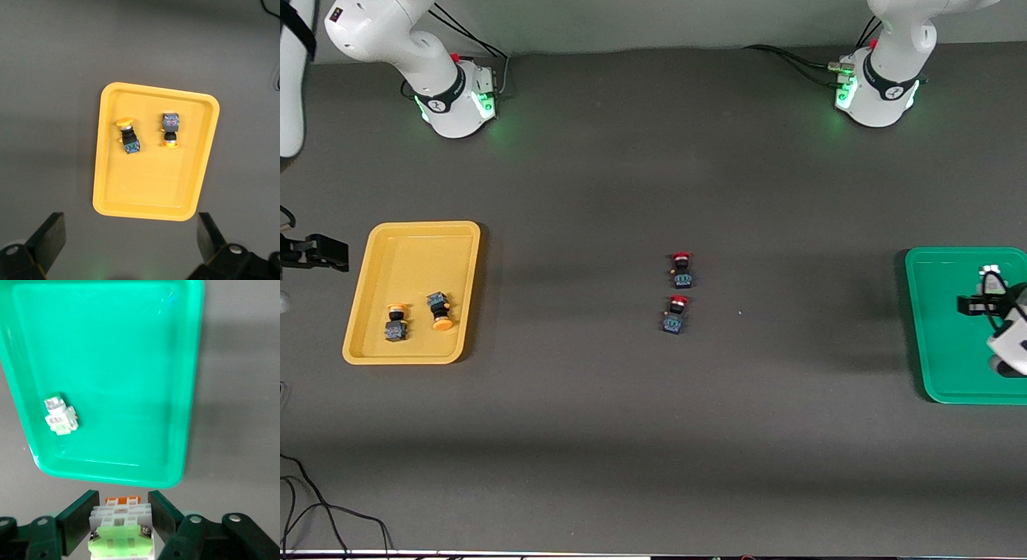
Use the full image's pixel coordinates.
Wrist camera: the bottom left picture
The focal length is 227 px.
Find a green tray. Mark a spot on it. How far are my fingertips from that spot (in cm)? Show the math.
Where the fingertips would meet: pixel (124, 508), depth ~ 16.4 cm
Green tray: pixel (125, 367), depth ~ 31.8 cm
Ahead = object depth - fingertip depth = 31.8 - 16.4 = 15.4 cm
Right of the fingertips ~ -0.8 cm
Down from the fingertips ~ -13.9 cm
Total distance = sqrt(ahead**2 + right**2 + down**2) = sqrt(15.4**2 + (-0.8)**2 + (-13.9)**2) = 20.8 cm
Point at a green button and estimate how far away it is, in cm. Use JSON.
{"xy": [120, 530], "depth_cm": 12.1}
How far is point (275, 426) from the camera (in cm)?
32.9
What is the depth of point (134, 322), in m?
0.285
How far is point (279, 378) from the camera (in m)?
0.293
